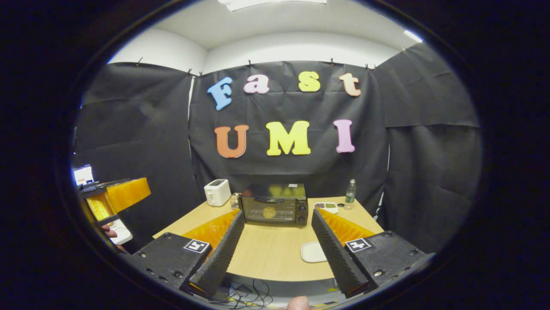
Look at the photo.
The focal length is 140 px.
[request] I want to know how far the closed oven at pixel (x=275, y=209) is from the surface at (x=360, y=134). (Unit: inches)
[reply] roughly 38.7 inches
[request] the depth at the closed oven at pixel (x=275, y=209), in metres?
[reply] roughly 0.649 metres
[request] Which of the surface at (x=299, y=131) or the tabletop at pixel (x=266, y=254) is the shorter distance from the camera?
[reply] the tabletop at pixel (x=266, y=254)
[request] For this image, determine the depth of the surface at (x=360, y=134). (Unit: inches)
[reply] roughly 40.4 inches
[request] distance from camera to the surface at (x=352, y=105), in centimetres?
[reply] roughly 100.8 centimetres
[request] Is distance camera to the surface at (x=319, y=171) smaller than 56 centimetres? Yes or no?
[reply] no
